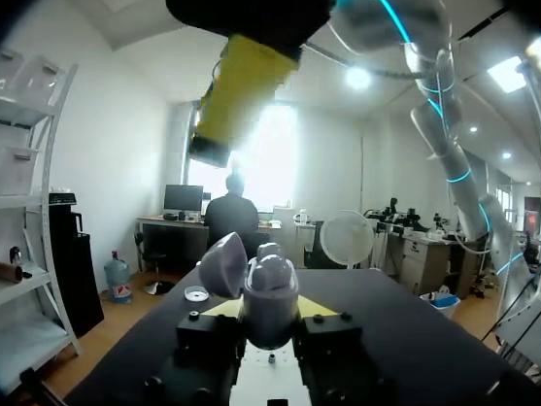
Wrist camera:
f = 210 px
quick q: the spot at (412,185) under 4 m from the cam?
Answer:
yes
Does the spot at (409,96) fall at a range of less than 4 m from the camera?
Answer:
yes
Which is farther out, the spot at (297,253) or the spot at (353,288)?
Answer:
the spot at (297,253)
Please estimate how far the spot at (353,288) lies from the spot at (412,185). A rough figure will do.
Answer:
2.8 m
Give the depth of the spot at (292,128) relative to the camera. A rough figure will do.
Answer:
2.8 m
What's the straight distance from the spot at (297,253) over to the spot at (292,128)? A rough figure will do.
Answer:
1.7 m
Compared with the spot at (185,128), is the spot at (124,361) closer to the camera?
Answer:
yes
